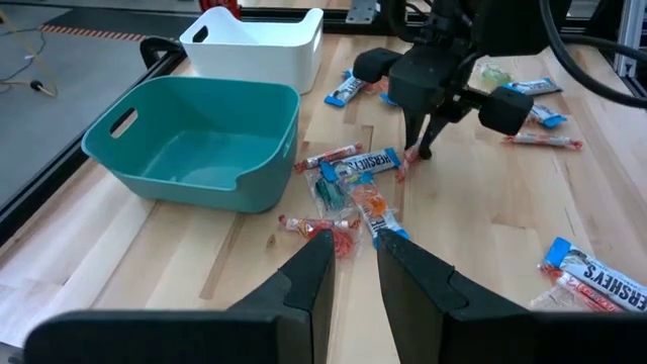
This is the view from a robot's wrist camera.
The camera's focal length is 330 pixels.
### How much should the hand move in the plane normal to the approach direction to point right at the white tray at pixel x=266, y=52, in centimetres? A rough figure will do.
9cm left / 7cm up

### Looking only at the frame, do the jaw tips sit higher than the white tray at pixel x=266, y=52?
no

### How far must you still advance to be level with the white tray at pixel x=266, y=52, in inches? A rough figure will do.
~15in

